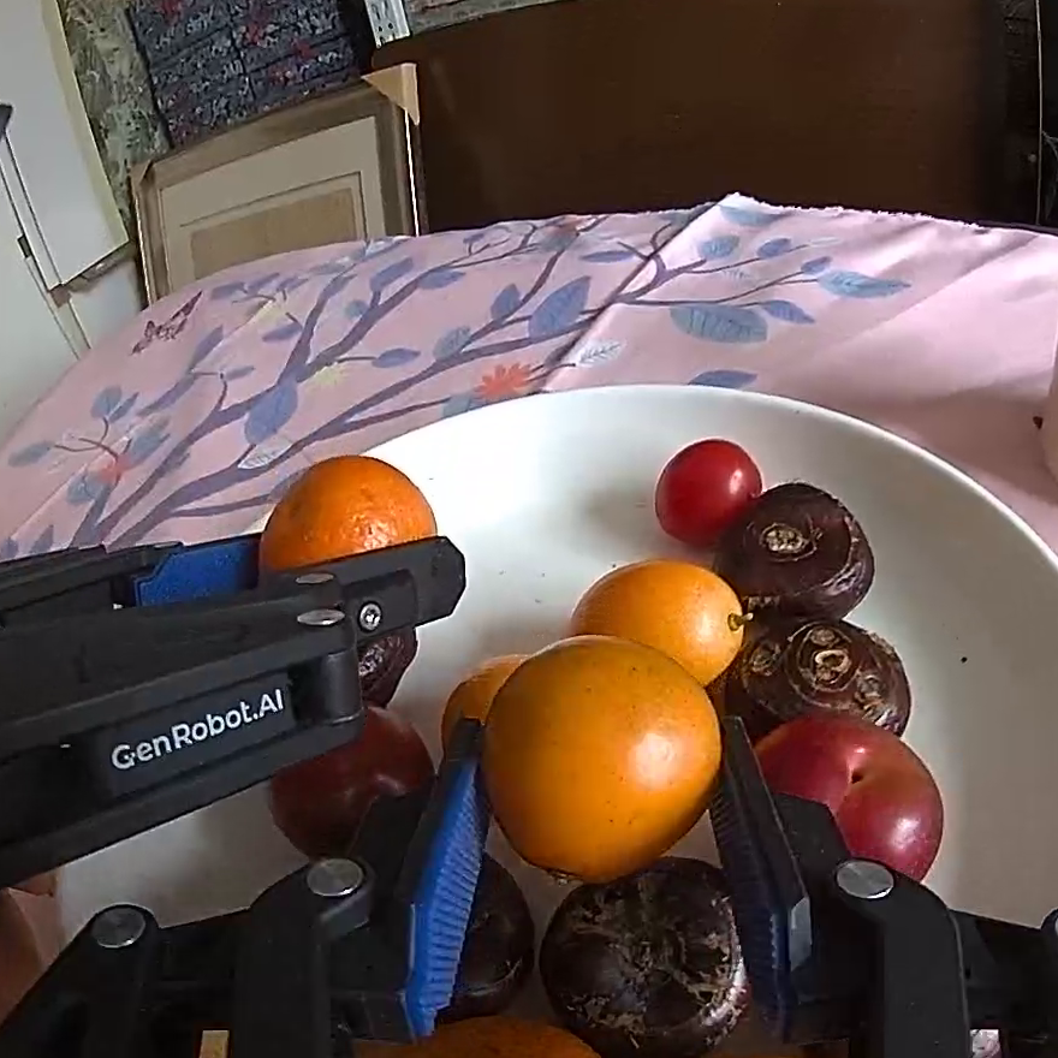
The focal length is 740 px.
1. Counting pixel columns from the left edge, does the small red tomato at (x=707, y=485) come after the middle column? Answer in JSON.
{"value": "yes"}
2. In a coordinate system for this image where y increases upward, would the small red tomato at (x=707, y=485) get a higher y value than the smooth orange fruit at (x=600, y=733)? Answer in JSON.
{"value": "yes"}
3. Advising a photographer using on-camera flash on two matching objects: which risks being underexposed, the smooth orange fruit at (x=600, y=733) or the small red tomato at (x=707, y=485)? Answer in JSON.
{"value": "the small red tomato"}
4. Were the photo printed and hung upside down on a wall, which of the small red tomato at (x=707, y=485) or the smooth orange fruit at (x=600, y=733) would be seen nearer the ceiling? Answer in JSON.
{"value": "the smooth orange fruit"}
